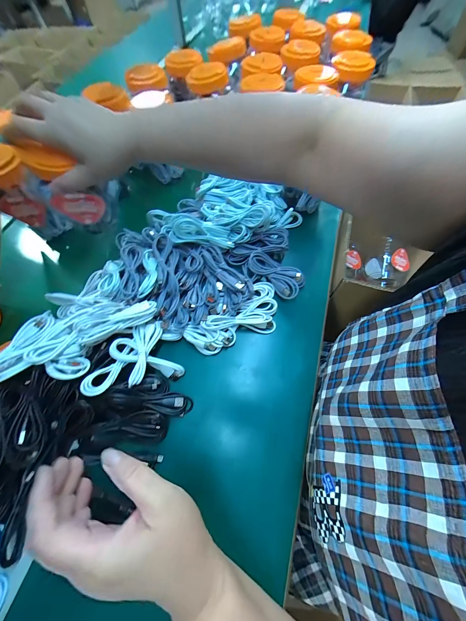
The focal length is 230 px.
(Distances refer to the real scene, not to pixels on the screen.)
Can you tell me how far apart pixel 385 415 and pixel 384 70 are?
271.7 cm

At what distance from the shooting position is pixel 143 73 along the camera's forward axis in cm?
50.2

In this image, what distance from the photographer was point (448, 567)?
0.12m

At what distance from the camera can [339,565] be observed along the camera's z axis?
178 mm

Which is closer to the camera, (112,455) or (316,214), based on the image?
(112,455)

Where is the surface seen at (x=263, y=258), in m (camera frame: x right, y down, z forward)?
(0.059, -0.099, 0.432)

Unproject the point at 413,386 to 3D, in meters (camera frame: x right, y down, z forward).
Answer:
(0.133, 0.056, 0.167)

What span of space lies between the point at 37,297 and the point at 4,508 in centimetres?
39.5

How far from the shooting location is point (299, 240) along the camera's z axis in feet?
1.80

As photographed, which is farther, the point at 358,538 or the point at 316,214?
the point at 316,214

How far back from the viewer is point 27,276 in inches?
19.94

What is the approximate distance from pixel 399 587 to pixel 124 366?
34.8 cm

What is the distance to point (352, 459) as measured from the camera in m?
0.20

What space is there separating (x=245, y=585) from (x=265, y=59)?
0.87m

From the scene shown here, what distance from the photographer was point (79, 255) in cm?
58.3

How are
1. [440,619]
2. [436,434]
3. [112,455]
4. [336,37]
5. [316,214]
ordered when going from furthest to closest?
[336,37] → [316,214] → [112,455] → [436,434] → [440,619]

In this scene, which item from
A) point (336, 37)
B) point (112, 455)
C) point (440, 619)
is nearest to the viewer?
point (440, 619)

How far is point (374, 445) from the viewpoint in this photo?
19.2 cm

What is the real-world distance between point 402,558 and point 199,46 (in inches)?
66.31

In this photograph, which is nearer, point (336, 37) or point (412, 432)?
point (412, 432)

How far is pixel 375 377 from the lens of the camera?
0.645 feet

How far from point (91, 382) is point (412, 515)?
35.0 cm

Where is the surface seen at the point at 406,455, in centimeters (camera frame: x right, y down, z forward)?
(13.2, 11.1, 17.3)
